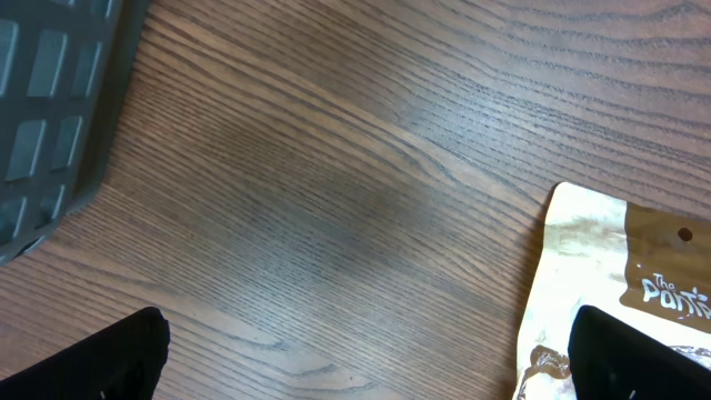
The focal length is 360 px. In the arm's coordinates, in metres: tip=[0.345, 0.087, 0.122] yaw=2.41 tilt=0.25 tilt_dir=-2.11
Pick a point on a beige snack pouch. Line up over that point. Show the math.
Beige snack pouch: pixel (622, 261)
Spot straight below the gripper: (366, 212)
Error right in the picture ≈ 0.159 m
Error up in the picture ≈ -0.028 m
Picture right, in the arm's axes = (cos(yaw), sin(yaw)) = (cos(2.41), sin(2.41)) = (-0.744, 0.668)
Picture up, in the arm's axes = (-sin(yaw), cos(yaw)) = (-0.668, -0.744)
Move = error right · picture right + error up · picture up = 0.159 · (-0.744, 0.668) + (-0.028) · (-0.668, -0.744) = (-0.100, 0.127) m
New position = tip + move = (0.345, 0.087) + (-0.100, 0.127) = (0.245, 0.214) m
Distance to move = √((-0.100)² + 0.127²) = 0.162 m
Already lined up (within 0.02 m)? 0.162 ≥ 0.02, so no
